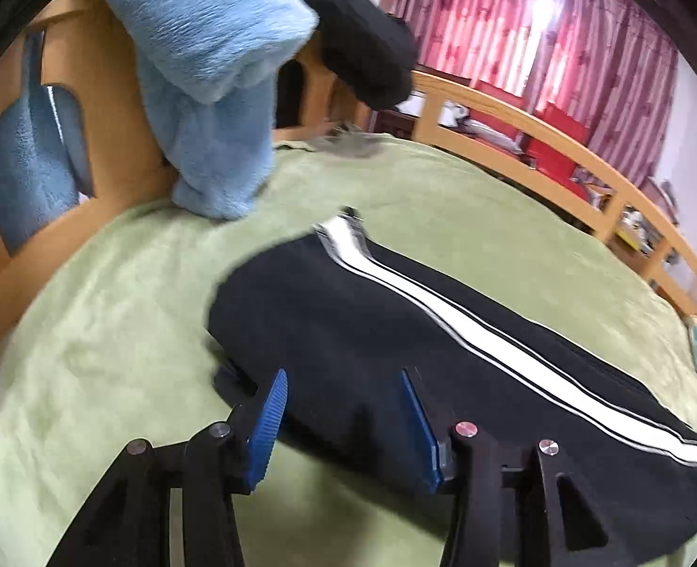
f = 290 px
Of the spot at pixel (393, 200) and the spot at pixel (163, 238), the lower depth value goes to the spot at pixel (163, 238).
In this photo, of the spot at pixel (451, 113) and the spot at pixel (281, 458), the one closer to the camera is the spot at pixel (281, 458).
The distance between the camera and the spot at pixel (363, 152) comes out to 26.7 in.
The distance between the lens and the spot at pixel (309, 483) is 6.1 in.
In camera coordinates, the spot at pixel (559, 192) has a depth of 26.3 in.
